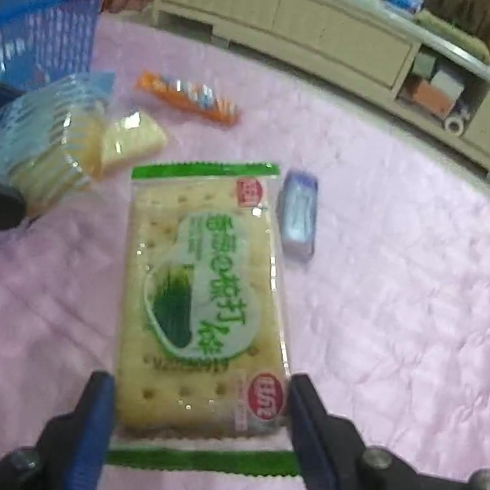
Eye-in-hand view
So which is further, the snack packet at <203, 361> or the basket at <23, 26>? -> basket
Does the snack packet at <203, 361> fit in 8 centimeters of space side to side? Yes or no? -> yes
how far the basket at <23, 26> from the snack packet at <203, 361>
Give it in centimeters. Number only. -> 27.1
